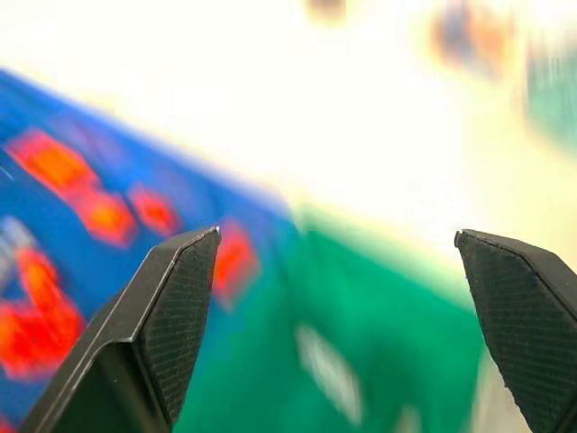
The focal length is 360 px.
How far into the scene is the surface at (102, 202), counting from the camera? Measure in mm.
234 mm.
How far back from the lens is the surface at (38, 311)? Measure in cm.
20.3 cm.
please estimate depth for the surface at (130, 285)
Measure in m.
0.067 m.
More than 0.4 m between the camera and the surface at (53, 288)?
No.
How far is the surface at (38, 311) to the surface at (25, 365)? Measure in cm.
3.0 cm.
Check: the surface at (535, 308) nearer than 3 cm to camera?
No.
